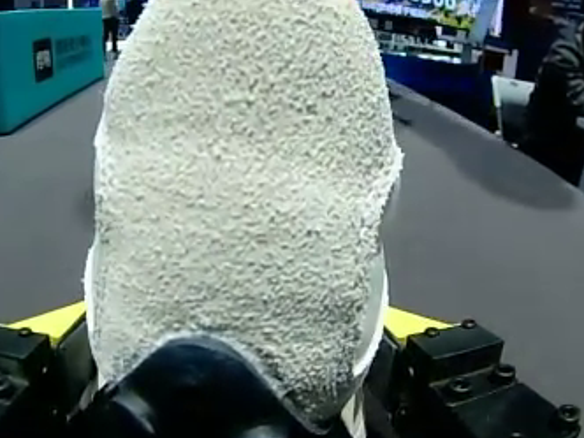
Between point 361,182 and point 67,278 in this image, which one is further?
point 67,278

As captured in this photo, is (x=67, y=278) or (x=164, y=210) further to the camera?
(x=67, y=278)

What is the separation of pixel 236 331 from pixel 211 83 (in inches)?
1.70

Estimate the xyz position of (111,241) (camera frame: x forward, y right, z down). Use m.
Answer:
(0.064, -0.033, 0.005)

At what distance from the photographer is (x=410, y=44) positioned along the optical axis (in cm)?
243.1

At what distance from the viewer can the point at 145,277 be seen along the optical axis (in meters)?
0.062

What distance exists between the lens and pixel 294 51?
0.060 m

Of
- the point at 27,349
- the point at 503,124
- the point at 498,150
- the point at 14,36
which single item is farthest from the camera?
the point at 503,124

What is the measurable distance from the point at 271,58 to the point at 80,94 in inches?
22.31

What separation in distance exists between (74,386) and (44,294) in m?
0.089

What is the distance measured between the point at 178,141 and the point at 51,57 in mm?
496

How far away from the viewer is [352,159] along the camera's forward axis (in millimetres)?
66

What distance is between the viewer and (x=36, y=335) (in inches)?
2.63

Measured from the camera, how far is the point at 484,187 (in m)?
0.293

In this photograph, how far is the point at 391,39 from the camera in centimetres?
240.3

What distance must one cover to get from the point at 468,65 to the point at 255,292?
9.405 feet

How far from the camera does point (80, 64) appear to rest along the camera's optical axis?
493mm

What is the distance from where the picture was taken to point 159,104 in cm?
6.0

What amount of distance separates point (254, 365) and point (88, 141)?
0.332 metres

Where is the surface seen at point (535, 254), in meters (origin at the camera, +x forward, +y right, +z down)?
(0.207, 0.161, 0.028)

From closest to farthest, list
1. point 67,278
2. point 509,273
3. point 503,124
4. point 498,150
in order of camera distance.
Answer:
point 67,278 < point 509,273 < point 498,150 < point 503,124

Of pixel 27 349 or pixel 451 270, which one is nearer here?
pixel 27 349

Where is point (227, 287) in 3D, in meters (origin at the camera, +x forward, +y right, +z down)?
(0.062, -0.011, 0.012)
